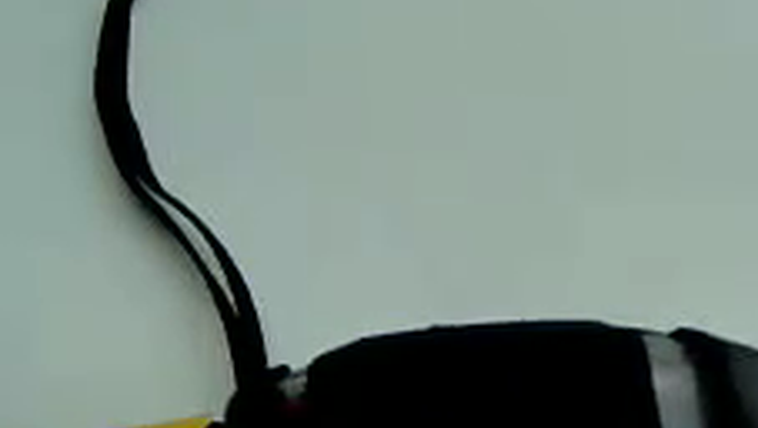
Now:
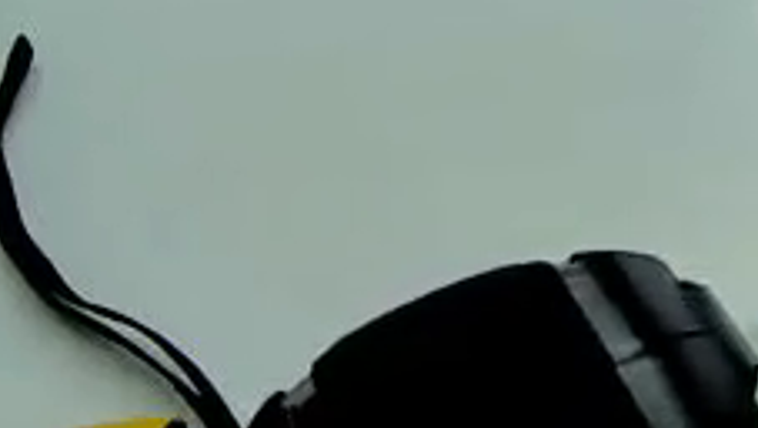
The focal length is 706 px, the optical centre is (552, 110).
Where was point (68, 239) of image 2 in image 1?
[167, 118]
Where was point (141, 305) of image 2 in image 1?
[214, 208]
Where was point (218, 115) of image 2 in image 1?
[361, 39]
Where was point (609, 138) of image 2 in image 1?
out of view
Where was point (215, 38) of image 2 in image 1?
out of view
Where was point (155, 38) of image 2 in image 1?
out of view
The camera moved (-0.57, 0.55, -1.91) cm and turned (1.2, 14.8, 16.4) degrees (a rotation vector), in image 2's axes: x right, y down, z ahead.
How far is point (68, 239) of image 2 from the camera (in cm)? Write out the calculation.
Same point in image 1: (167, 118)
Lens distortion: too large to triangulate
Estimated depth ≈ 15.4 cm
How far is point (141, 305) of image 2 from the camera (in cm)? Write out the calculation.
Same point in image 1: (214, 208)
Lens distortion: too large to triangulate
Estimated depth ≈ 15.0 cm
